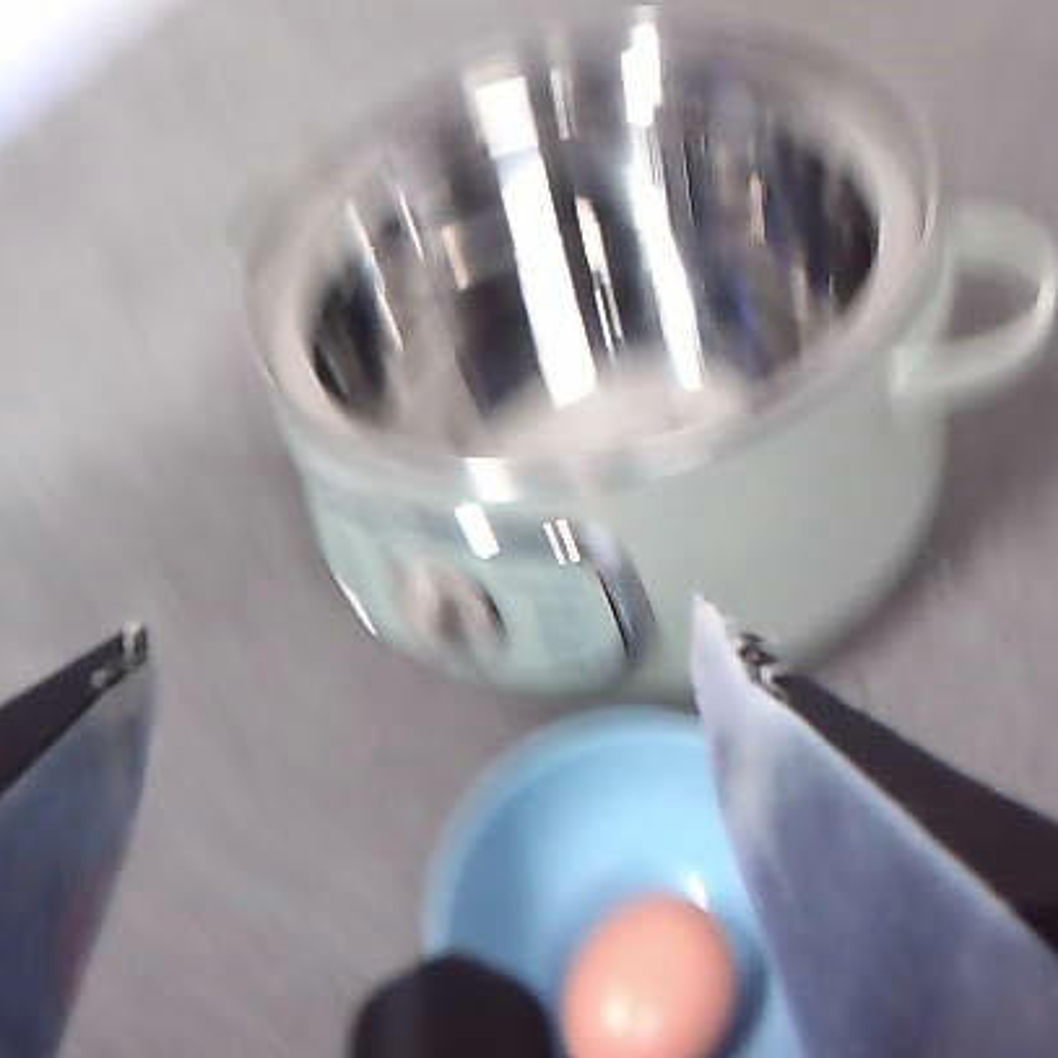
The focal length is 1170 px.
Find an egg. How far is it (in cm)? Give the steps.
Pixel: (653, 978)
Edge pixels: (567, 976), (736, 976)
Apparent span = 736 - 567 = 169 px
Physical span: about 4.8 cm
Distance from the camera = focal length * physical span / apparent span = 1170 * 4.8 / 169 = 33.2 cm
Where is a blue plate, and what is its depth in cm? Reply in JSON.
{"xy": [596, 812], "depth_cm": 37.7}
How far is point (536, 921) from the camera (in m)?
0.368
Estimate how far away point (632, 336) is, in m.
0.517
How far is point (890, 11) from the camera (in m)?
0.705
